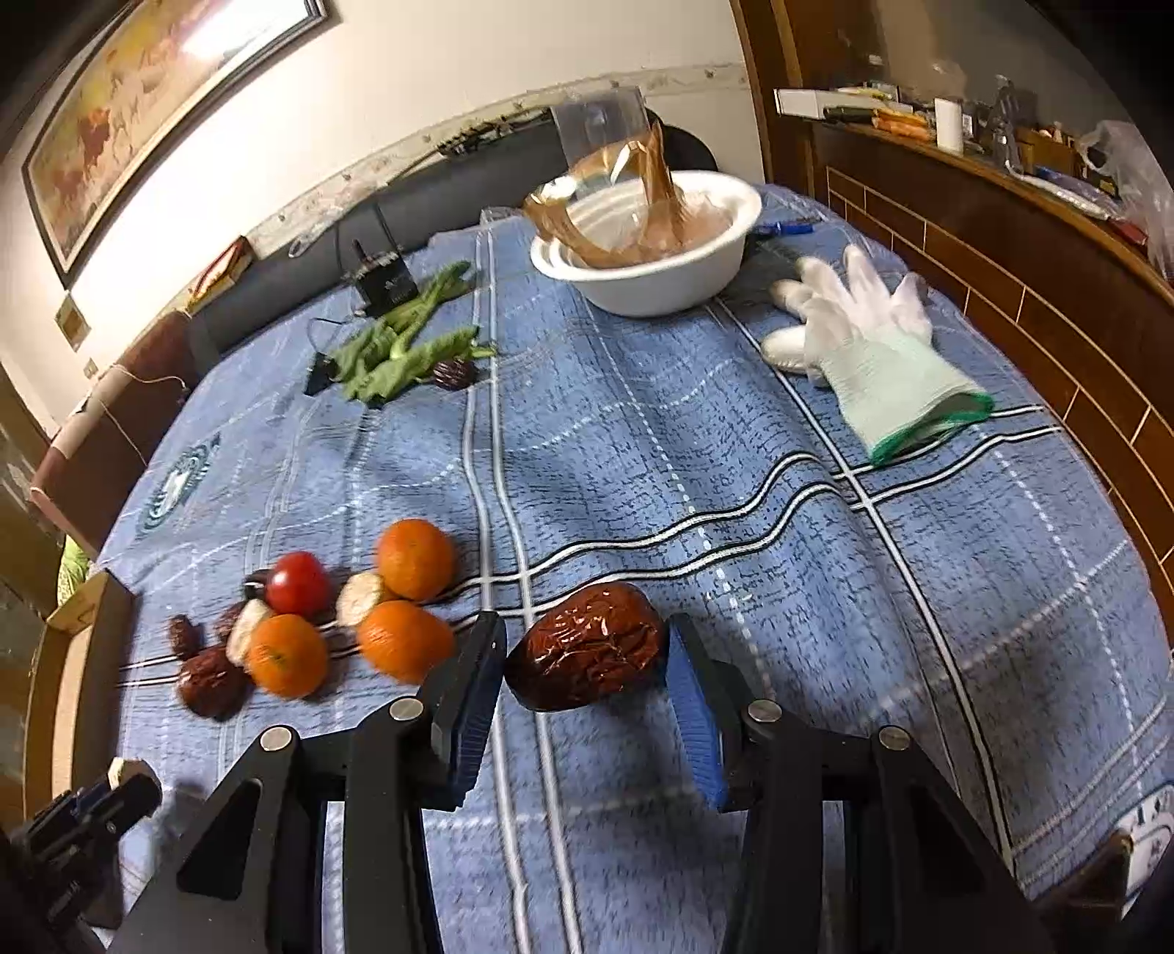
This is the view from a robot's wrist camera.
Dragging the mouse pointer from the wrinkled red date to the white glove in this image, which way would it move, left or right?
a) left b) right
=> b)
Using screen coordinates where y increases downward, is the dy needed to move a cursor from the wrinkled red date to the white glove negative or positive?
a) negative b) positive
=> a)
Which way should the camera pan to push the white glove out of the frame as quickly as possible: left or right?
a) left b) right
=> a)
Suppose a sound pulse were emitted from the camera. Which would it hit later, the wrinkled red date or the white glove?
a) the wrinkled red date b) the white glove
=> b)
